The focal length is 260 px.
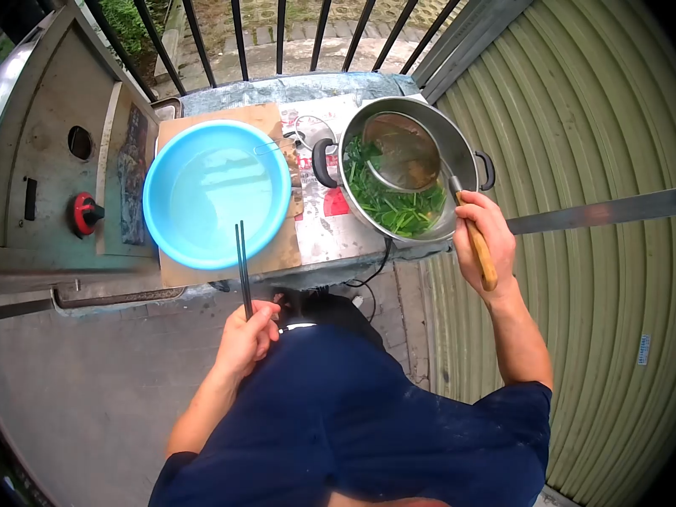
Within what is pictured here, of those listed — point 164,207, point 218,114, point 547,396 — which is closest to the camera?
point 547,396

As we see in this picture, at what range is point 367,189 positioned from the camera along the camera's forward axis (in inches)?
22.75

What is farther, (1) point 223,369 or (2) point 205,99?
(2) point 205,99

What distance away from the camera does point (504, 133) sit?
28.43 inches

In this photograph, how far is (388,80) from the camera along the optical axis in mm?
731

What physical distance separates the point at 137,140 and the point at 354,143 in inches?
21.38

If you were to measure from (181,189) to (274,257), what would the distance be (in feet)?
1.000

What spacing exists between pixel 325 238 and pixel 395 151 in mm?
289

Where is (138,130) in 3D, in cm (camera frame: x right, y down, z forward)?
(-49.4, -30.6, 44.8)

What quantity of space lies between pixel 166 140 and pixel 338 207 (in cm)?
54.2

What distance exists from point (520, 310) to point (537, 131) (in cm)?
65.9

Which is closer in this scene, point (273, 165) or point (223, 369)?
point (223, 369)

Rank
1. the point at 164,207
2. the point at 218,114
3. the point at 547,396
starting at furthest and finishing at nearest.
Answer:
1. the point at 218,114
2. the point at 164,207
3. the point at 547,396

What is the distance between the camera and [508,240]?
0.924 ft

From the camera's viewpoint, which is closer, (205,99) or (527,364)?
(527,364)

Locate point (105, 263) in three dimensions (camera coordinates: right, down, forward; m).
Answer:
(-0.417, 0.021, 0.327)

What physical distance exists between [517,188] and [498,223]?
66.0cm

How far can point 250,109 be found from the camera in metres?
0.626

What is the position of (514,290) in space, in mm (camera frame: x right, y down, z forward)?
(266, 56, 323)

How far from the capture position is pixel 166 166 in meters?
0.484

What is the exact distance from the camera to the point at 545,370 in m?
0.291

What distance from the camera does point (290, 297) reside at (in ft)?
4.638

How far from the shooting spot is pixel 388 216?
0.586m
